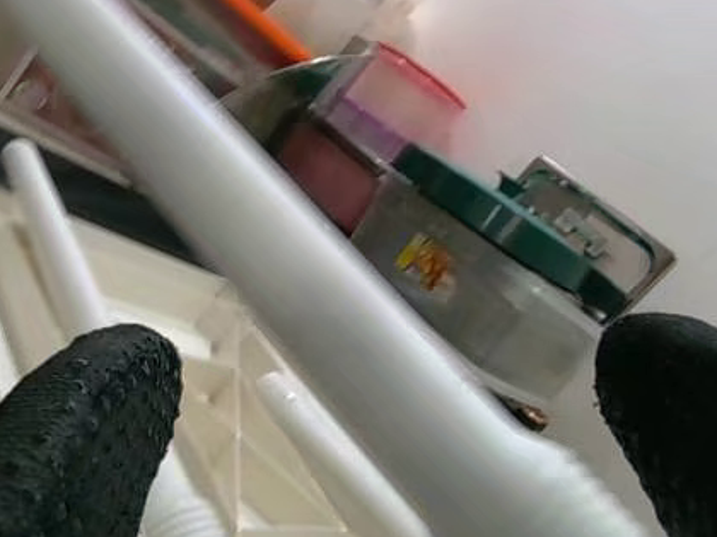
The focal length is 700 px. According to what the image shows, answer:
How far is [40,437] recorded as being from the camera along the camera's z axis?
6.5cm

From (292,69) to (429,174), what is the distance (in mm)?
243

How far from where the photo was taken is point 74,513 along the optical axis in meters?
0.07

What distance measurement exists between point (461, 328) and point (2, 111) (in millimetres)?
625

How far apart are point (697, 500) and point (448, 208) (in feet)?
2.76

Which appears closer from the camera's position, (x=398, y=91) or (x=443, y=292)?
(x=443, y=292)

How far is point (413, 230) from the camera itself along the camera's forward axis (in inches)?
39.08

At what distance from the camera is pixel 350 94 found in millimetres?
1165

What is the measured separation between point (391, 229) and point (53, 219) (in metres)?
0.57

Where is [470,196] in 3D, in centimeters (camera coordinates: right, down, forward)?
(14.3, -9.2, 89.5)

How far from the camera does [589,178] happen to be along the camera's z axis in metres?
1.10

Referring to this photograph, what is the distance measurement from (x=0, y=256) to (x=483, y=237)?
58.9 cm

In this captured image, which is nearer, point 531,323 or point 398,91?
point 531,323

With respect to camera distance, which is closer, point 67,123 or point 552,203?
point 67,123

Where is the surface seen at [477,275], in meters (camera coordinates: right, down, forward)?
(0.157, 0.009, 0.923)

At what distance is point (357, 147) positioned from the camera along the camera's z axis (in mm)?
1112

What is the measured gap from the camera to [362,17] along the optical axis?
3.663ft

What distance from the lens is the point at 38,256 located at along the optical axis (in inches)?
19.44

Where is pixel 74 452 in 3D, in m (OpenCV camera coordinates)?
(-0.028, 0.018, 0.067)

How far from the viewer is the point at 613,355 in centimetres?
10.0

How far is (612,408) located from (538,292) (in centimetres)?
80.0
